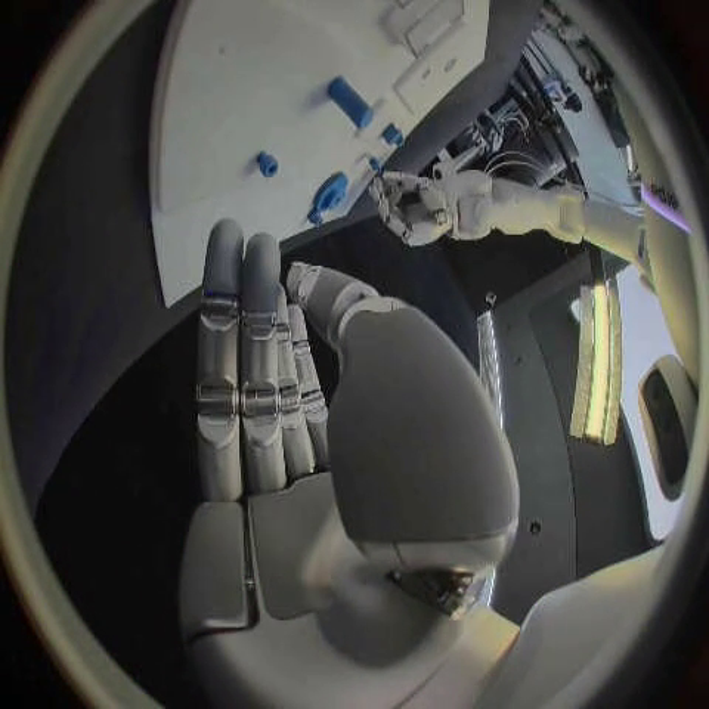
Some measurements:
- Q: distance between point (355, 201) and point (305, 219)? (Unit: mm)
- My estimate is 173 mm.
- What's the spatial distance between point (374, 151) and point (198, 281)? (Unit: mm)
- Looks like 288 mm.
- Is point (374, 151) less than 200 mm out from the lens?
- No
